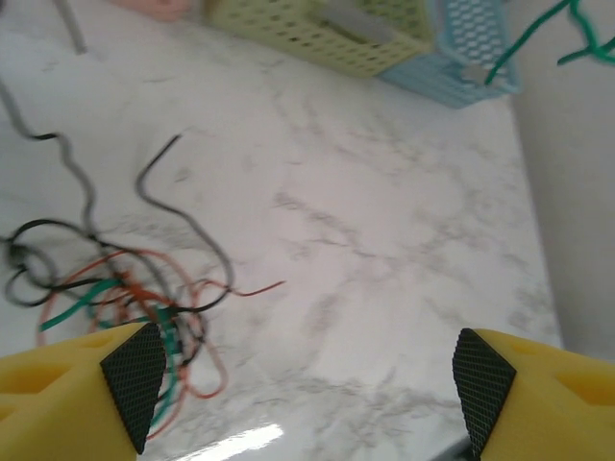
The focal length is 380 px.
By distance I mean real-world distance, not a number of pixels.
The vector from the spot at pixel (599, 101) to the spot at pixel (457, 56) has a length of 44 cm.
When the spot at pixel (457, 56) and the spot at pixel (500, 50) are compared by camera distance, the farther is the spot at pixel (500, 50).
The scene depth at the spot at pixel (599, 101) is 65 cm.
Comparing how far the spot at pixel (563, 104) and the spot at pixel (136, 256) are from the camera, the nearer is the spot at pixel (136, 256).
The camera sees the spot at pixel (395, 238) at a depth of 40 cm.
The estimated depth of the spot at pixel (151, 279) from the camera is 24 cm.
